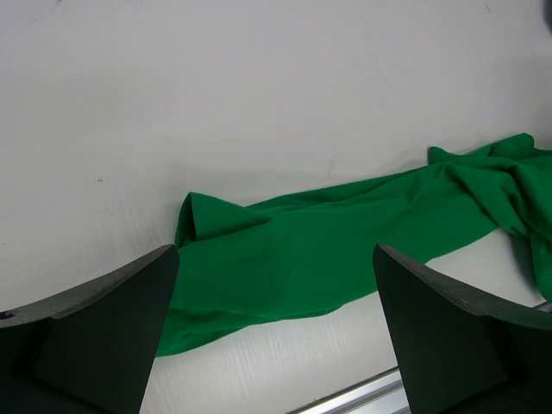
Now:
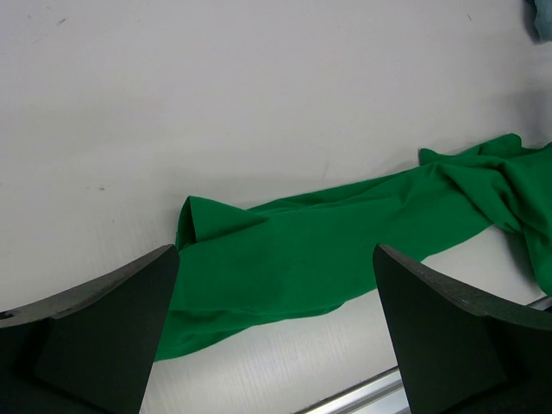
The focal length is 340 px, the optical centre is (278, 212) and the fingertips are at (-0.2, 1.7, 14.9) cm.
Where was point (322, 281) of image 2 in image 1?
[323, 283]
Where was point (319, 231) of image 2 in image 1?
[323, 232]
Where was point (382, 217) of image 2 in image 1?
[388, 218]
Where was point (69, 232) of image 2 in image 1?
[66, 224]
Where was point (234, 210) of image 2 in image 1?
[236, 209]
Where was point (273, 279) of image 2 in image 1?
[274, 281]
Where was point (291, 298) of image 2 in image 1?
[292, 300]
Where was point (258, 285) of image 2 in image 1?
[258, 286]
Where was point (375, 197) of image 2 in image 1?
[382, 197]
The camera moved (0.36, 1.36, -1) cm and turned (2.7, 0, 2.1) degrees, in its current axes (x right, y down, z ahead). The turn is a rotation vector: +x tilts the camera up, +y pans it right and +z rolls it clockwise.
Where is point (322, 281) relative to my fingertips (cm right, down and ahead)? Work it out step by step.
In image 1: (323, 283)
Lens distortion: small
With the camera's turn undone = (323, 283) rotated by (-2.7, 0, -2.1) degrees = (326, 298)
Shift in y = 298 - 281 = 17 px
Pixels from centre = 298 - 212 = 86 px
Depth = (focal length · move down - pixels from centre · move ahead) / shift = (340 · 1.36 - 86 · (-1)) / 17 = (462.4 - (-86)) / 17 = 548.4 / 17 = 32.3 cm
Right of the camera = (x - centre x) · depth / focal length = (322 - 278) · 32.3 / 340 = 4.2 cm
Down from the camera = (y - centre y) · depth / focal length = (281 - 212) · 32.3 / 340 = 6.6 cm
From the fingertips = (right, down, depth) - fingertips = (4.2, 6.6, 32.3) - (-0.2, 1.7, 14.9) = (4.4, 4.9, 17.4) cm
Would the fingertips close on that exact spot? no
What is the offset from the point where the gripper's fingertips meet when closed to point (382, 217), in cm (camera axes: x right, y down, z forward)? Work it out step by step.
In image 1: (388, 218)
Lens distortion: small
With the camera's turn undone = (388, 218) rotated by (-2.7, 0, -2.1) degrees = (389, 230)
Shift in y = 230 - 217 = 13 px
Pixels from centre = 230 - 212 = 18 px
Depth = (focal length · move down - pixels from centre · move ahead) / shift = (340 · 1.36 - 18 · (-1)) / 13 = (462.4 - (-18)) / 13 = 480.4 / 13 = 37.0 cm
Right of the camera = (x - centre x) · depth / focal length = (382 - 278) · 37.0 / 340 = 11.3 cm
Down from the camera = (y - centre y) · depth / focal length = (217 - 212) · 37.0 / 340 = 0.5 cm
From the fingertips = (right, down, depth) - fingertips = (11.3, 0.5, 37.0) - (-0.2, 1.7, 14.9) = (11.5, -1.2, 22.1) cm
Would the fingertips close on that exact spot? no
